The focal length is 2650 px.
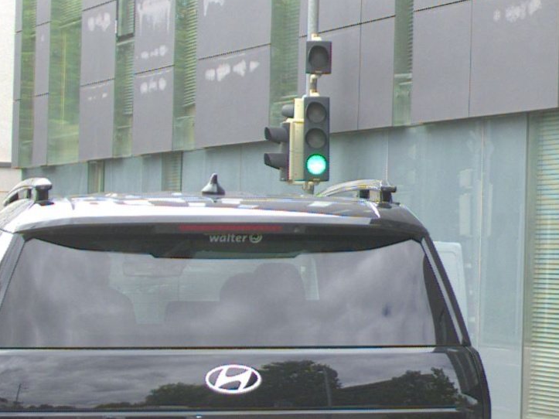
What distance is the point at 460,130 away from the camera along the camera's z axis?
25.0 meters

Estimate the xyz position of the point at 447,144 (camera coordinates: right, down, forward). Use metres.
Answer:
(1.60, -0.61, 25.20)

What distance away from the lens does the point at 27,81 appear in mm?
48576

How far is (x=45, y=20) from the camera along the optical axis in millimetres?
41807

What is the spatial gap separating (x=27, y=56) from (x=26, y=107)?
91 cm

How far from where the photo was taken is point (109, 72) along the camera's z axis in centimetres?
3749

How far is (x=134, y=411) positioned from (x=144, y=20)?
2875 centimetres

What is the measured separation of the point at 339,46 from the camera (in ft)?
88.4

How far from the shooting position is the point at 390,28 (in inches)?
1043

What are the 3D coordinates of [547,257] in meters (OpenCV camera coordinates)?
(2.33, 0.41, 22.91)

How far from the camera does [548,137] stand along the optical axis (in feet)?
75.1

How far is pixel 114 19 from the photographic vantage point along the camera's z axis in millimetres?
37578

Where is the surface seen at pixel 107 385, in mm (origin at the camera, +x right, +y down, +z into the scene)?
(-493, 501, 7641)

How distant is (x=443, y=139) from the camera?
25.4 m
